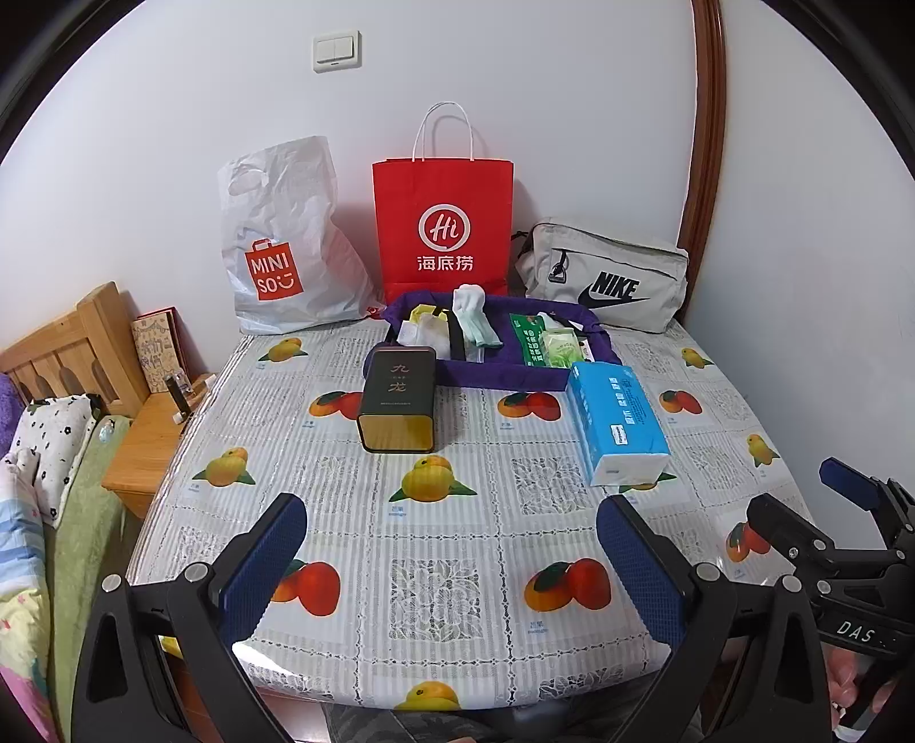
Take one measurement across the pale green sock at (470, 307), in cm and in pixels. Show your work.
Physical size ≈ 9.8 cm
Edge pixels: (463, 284), (484, 347)
Size in pixels = √((484 - 463)² + (347 - 284)²) = 66 px
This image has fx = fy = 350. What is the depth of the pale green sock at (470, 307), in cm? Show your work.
Depth = focal length × physical size / size in pixels = 350 × 9.8 / 66 = 52.0 cm
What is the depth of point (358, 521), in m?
0.319
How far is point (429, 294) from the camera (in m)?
0.598
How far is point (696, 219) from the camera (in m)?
0.612
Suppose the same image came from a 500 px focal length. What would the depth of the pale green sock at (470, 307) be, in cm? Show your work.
Depth = focal length × physical size / size in pixels = 500 × 9.8 / 66 = 74.2 cm
